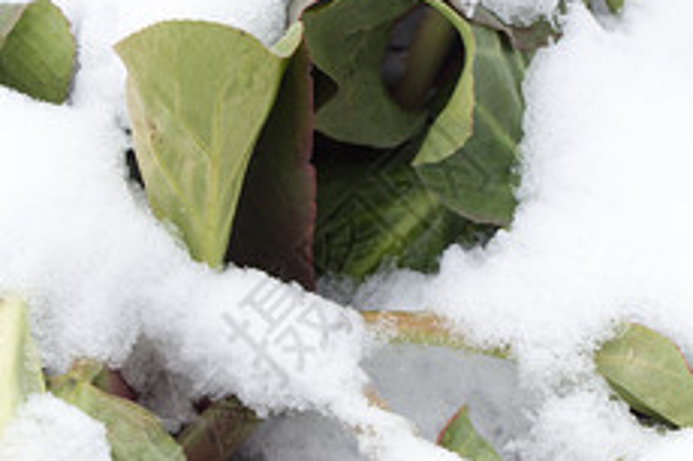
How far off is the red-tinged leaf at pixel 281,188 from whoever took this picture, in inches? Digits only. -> 25.3
